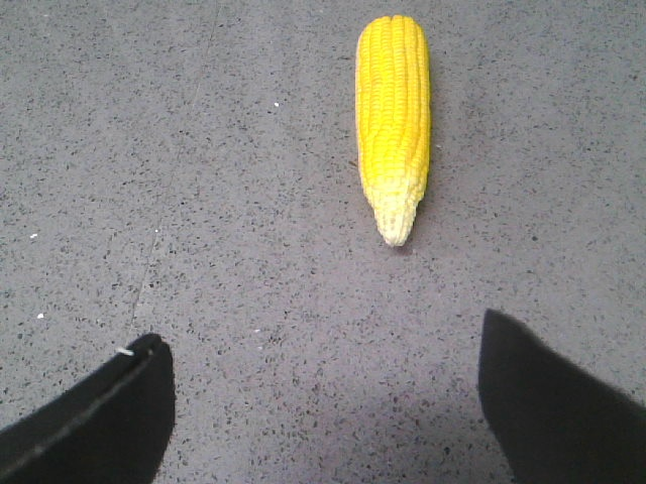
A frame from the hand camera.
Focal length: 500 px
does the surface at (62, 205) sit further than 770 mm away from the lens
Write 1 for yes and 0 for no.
0

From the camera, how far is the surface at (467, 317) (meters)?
about 0.282 m

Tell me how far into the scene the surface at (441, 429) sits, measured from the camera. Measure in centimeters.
about 25.2 cm

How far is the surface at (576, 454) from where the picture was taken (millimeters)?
about 78 mm

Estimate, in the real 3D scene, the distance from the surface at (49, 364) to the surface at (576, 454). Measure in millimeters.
about 274 mm

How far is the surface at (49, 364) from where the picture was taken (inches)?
about 10.8 in

